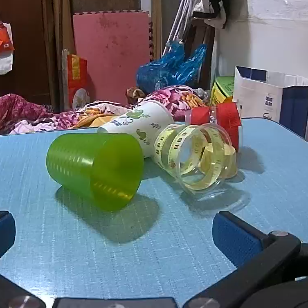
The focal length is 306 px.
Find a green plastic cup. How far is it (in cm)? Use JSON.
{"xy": [95, 169], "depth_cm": 25.7}
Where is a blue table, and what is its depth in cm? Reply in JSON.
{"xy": [32, 247], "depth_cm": 23.3}
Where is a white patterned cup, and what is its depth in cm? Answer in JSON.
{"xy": [138, 122], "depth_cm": 33.9}
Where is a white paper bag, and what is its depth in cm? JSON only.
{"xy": [273, 95], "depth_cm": 75.3}
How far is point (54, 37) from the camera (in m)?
2.46
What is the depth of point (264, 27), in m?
1.06
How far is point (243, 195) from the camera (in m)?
0.29
